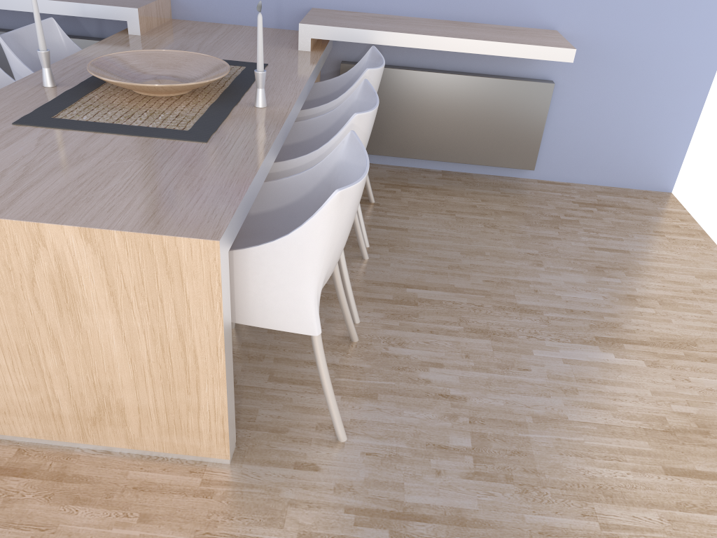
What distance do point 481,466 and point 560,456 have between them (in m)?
0.25

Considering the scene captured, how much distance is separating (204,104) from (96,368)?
1.01 metres

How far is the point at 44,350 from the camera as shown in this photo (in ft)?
5.15

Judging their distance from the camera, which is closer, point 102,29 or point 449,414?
point 449,414

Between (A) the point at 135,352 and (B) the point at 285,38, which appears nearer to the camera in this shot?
(A) the point at 135,352

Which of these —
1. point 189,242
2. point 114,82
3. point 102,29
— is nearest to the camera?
point 189,242

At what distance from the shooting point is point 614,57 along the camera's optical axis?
10.9 feet

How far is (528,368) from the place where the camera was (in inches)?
86.5

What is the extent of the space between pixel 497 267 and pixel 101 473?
1.81m

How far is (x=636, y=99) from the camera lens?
3.42 meters

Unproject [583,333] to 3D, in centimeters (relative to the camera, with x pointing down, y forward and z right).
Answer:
(25, 240, 87)

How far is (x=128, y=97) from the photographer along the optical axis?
7.10ft

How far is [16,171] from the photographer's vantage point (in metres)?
1.59

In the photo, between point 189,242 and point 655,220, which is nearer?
point 189,242

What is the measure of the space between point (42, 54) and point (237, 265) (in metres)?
1.21

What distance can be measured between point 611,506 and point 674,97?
8.34 ft

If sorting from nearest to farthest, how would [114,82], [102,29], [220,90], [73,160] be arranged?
[73,160]
[114,82]
[220,90]
[102,29]

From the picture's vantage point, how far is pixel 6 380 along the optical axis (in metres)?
1.63

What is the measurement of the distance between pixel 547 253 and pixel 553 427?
45.9 inches

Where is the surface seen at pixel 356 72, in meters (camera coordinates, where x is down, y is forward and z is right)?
(-0.92, 2.91, -0.01)

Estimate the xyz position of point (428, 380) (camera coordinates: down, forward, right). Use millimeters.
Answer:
(378, 2103, 236)

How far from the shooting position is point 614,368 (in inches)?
87.9

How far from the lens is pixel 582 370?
7.24 feet
